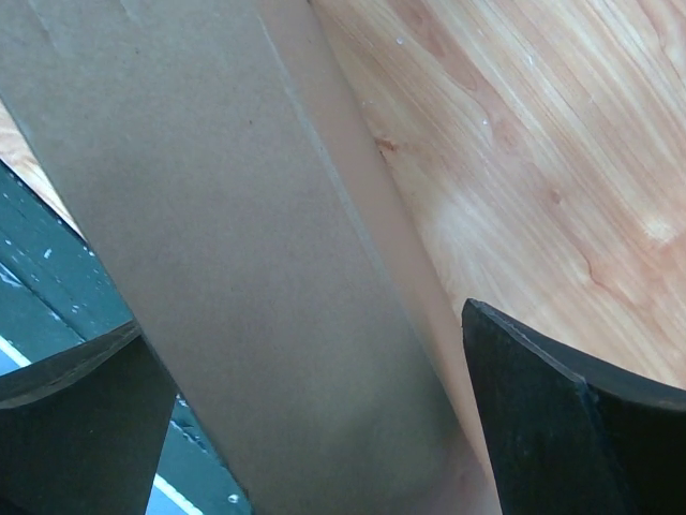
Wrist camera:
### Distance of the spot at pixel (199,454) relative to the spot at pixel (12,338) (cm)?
17.8 centimetres.

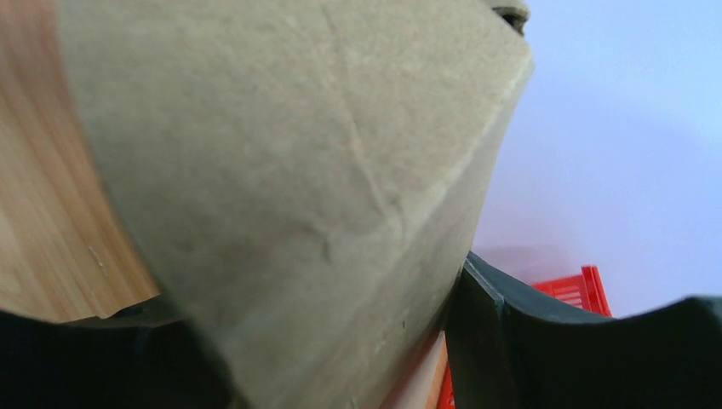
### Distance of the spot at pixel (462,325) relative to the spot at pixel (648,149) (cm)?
66.9 centimetres.

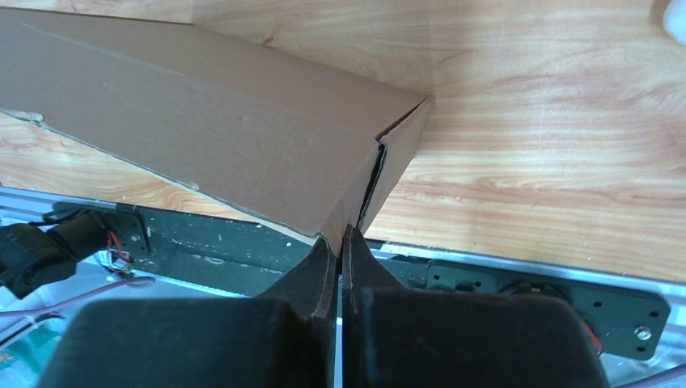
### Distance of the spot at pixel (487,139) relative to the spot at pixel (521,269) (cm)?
13.3 centimetres.

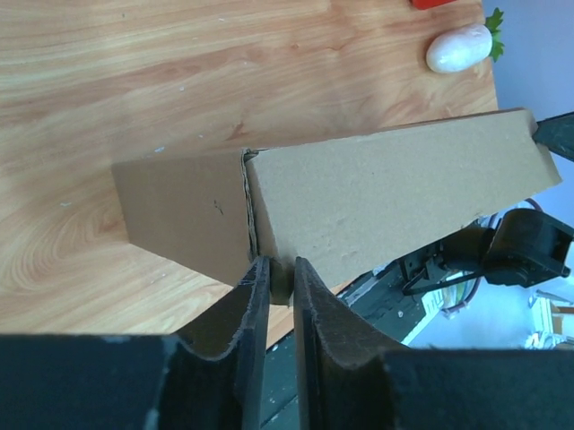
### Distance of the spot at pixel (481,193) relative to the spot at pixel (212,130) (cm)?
21.5 centimetres.

